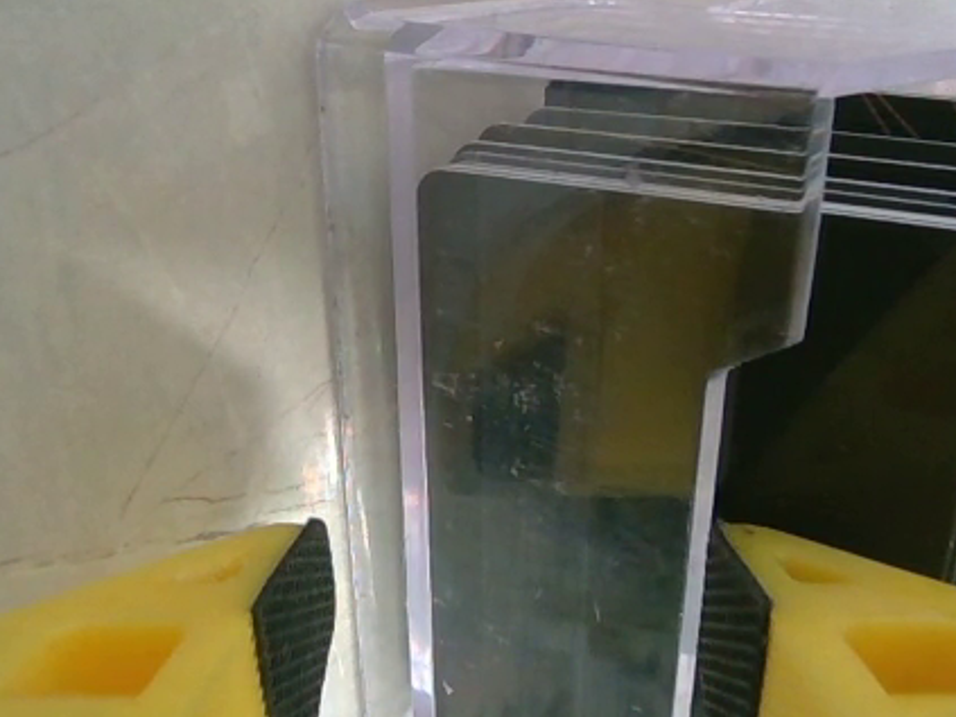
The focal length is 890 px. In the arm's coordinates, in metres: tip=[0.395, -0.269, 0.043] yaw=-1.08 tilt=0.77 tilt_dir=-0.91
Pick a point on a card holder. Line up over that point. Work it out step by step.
Card holder: pixel (369, 369)
Where the gripper would land: (474, 546)
Gap right in the picture ≈ 0.000 m
Gap up in the picture ≈ 0.015 m
Picture right, in the arm's axes = (cos(yaw), sin(yaw)) = (cos(-1.08), sin(-1.08)) = (0.471, -0.882)
Picture up, in the arm's axes = (-sin(yaw), cos(yaw)) = (0.882, 0.471)
Move = gap right × picture right + gap up × picture up = 0.000 × (0.471, -0.882) + 0.015 × (0.882, 0.471) = (0.013, 0.007) m
Target = tip + move = (0.395, -0.269) + (0.013, 0.007) = (0.408, -0.262) m
Length of the move = √(0.013² + 0.007²) = 0.015 m
Lined up before the move (within 0.02 m)? 0.015 < 0.02, so yes
